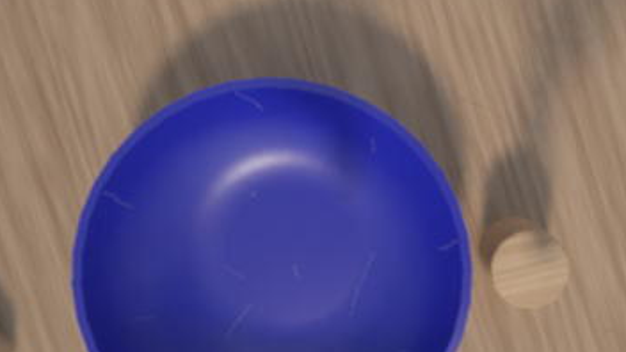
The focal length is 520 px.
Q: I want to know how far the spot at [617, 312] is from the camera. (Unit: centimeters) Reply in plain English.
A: Along the camera's viewing axis, the spot at [617, 312] is 18.3 cm out.
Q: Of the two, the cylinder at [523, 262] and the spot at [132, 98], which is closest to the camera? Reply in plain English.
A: Between the cylinder at [523, 262] and the spot at [132, 98], the one more in the foreground is the cylinder at [523, 262].
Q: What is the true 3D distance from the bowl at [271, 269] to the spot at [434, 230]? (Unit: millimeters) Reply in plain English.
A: The bowl at [271, 269] and the spot at [434, 230] are 64 mm apart.
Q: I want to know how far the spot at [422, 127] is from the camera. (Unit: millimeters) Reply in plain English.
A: The spot at [422, 127] has a depth from the camera of 190 mm.
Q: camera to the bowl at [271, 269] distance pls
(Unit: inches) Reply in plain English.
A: The estimated depth of the bowl at [271, 269] from the camera is 7.8 in.
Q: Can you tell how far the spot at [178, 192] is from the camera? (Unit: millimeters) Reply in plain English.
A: Measured from the camera, the spot at [178, 192] is 194 mm away.
